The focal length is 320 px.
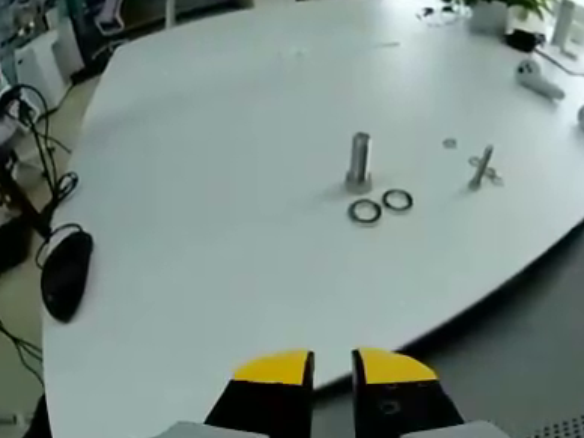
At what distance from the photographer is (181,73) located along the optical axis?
641 millimetres

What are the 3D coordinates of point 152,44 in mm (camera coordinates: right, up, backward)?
(-473, 560, -861)

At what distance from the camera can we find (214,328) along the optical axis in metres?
0.268

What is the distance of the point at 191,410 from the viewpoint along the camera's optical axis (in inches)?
8.70

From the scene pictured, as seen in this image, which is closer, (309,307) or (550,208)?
(309,307)

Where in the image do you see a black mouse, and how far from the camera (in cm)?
[65, 268], 29.4 cm

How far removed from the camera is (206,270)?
308mm

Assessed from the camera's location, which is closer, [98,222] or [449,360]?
[449,360]

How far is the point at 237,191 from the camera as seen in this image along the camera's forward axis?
1.224 ft

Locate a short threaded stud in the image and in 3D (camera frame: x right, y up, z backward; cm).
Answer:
(358,161), at (7.1, 6.1, -33.0)

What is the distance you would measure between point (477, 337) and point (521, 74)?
0.608 m

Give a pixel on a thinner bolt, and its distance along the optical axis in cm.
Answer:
[482,164], 31.7 cm

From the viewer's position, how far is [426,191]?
0.345m

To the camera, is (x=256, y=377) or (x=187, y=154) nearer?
(x=256, y=377)

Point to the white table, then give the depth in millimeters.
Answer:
(217, 145), 439 millimeters

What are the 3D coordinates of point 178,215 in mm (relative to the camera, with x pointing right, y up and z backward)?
(-134, 3, -359)

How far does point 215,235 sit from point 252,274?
0.215 ft

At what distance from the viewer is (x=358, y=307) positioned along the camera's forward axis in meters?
0.268

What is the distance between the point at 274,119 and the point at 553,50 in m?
1.048

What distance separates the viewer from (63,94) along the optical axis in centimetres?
285.0

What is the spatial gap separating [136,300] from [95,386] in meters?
0.102
